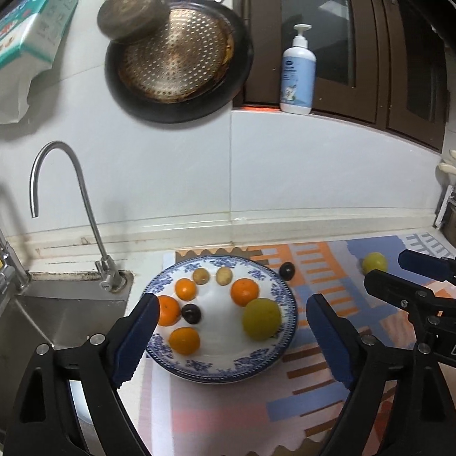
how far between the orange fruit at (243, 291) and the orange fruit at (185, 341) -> 101 mm.
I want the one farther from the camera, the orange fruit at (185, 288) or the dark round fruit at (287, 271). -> The dark round fruit.
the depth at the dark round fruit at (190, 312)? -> 255 mm.
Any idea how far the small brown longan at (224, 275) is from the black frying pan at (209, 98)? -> 260 mm.
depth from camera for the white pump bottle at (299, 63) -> 262 mm.
